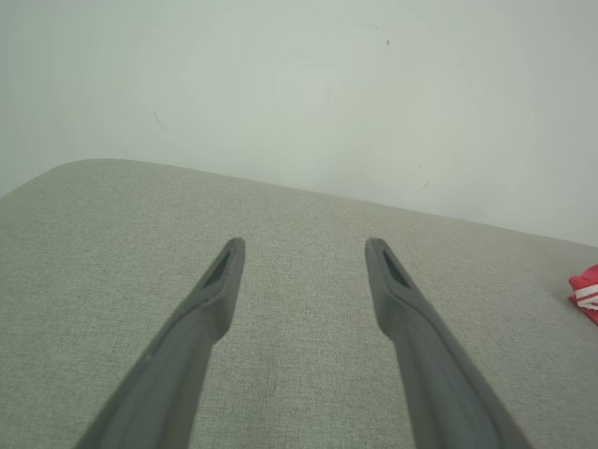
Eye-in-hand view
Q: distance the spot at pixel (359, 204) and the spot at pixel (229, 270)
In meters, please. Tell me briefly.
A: Just about 0.40m.
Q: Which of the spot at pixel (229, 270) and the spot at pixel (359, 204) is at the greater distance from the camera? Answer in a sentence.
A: The spot at pixel (359, 204), it's more distant.
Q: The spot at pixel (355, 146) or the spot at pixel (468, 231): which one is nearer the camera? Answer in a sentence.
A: That would be the spot at pixel (468, 231).
